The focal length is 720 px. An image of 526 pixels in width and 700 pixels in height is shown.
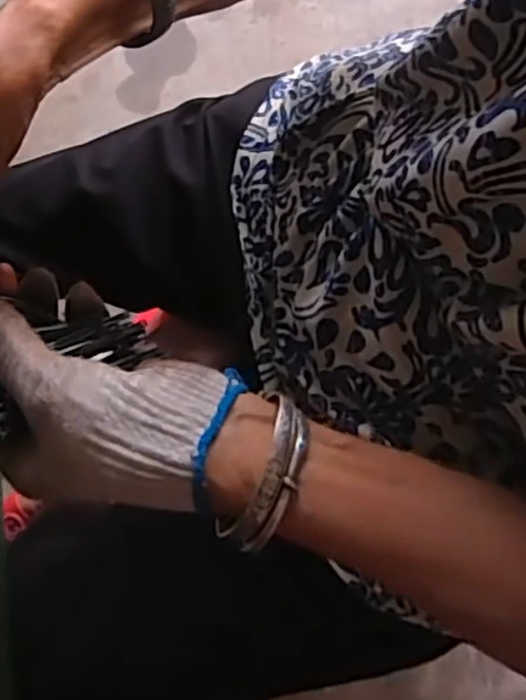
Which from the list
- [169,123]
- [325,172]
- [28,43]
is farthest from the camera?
[169,123]

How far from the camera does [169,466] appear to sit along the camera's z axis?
0.285 metres

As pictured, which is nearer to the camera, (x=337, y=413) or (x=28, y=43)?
(x=28, y=43)

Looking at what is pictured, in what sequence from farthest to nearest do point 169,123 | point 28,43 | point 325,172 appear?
point 169,123, point 325,172, point 28,43

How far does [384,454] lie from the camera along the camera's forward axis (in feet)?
1.083

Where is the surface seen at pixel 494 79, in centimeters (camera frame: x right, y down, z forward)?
(9.0, -10.8, 28.8)

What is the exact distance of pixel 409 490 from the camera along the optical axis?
0.322 meters

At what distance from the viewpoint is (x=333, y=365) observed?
43.5 cm

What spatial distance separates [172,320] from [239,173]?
13.1 centimetres

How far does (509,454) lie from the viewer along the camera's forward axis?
0.393 meters

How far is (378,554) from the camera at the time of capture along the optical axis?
0.311 meters

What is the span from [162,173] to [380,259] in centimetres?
20.7

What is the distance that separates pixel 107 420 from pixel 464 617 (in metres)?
0.151

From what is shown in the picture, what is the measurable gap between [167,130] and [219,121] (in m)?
0.047

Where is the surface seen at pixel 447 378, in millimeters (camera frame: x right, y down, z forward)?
(84, 8, 381)

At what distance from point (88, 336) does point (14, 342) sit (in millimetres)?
45

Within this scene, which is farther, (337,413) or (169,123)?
(169,123)

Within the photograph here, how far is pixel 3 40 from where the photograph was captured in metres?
0.253

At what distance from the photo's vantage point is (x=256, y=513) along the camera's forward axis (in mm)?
299

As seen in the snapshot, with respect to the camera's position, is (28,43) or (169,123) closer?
(28,43)

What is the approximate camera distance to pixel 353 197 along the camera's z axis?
399mm

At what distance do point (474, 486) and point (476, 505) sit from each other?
11mm

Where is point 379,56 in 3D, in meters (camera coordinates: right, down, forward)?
(0.073, -0.186, 0.445)
